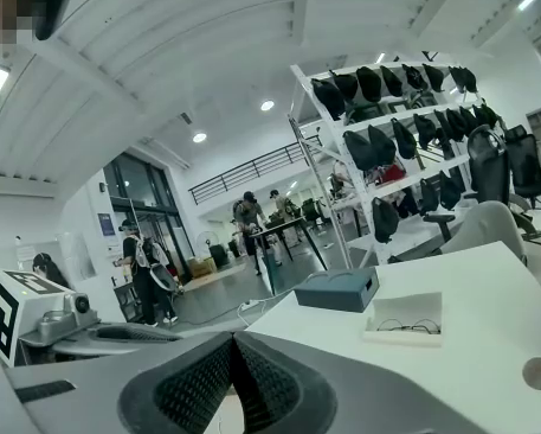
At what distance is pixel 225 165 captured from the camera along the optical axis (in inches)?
240.22

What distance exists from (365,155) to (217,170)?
5.73m

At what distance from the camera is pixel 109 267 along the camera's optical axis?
218.5 centimetres

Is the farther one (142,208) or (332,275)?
(142,208)

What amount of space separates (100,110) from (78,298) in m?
2.13

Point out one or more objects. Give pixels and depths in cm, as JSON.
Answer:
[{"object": "case", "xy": [334, 289], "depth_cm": 49.8}]

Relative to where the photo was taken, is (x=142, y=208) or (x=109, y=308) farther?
(x=142, y=208)

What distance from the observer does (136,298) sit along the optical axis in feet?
8.04

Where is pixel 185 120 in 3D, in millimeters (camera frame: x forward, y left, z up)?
(4797, 2417, 2999)

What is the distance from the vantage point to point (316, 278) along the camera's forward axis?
0.63 m

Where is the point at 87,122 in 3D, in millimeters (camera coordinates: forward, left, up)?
(1159, 1742, 1053)

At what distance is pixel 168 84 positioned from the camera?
5.166ft

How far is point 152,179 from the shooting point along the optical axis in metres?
5.21

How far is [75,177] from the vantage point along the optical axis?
59.89 inches

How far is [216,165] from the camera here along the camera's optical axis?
6078 millimetres

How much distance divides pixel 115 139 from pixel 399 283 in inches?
102.61

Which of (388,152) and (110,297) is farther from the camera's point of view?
(110,297)

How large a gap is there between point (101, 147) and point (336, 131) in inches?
92.18
